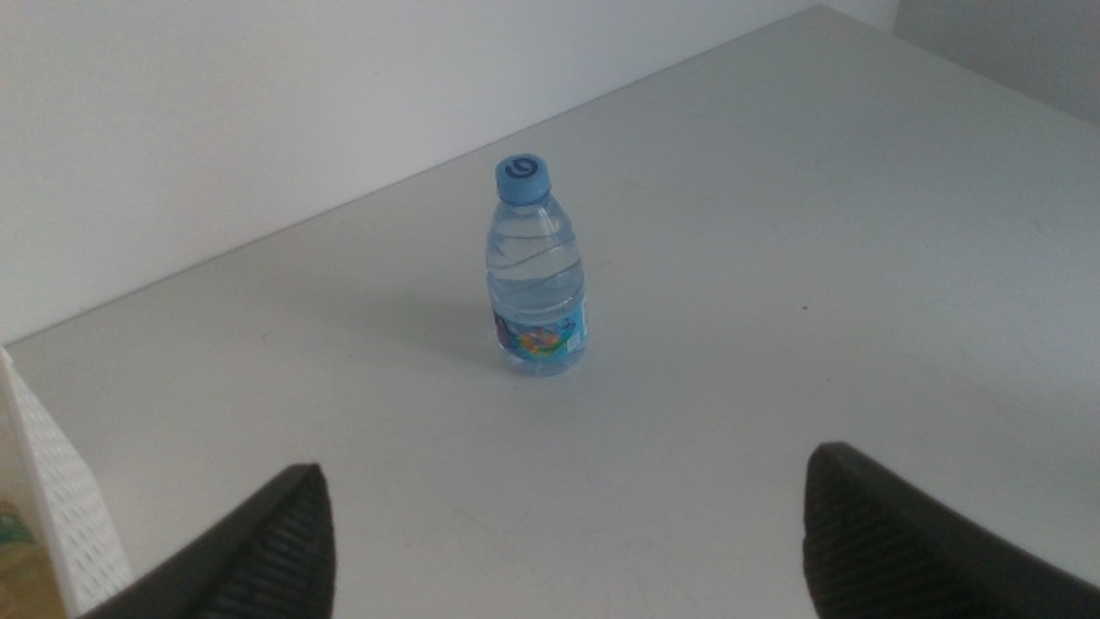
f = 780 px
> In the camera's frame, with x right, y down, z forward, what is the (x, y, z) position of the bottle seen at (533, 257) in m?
[-0.011, -0.032, 0.474]
